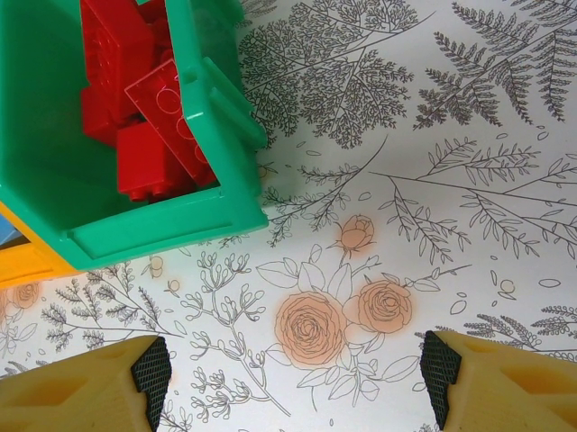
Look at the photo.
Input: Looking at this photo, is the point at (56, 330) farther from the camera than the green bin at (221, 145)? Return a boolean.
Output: True
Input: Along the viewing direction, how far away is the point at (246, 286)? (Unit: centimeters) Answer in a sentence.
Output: The point at (246, 286) is at a depth of 20.3 centimetres.
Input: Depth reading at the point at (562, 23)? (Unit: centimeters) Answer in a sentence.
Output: The distance between the lens and the point at (562, 23) is 16.8 centimetres.
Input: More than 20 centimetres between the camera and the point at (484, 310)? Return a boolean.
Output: False
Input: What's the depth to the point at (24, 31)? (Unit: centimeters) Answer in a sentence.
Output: The camera sees the point at (24, 31) at a depth of 19.8 centimetres.
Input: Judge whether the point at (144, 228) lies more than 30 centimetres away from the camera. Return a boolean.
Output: False
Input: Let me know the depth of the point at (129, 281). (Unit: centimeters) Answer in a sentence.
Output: The point at (129, 281) sits 23.1 centimetres from the camera.
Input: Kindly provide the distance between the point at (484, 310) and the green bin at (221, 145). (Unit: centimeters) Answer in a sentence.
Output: The straight-line distance between the point at (484, 310) and the green bin at (221, 145) is 14.0 centimetres.
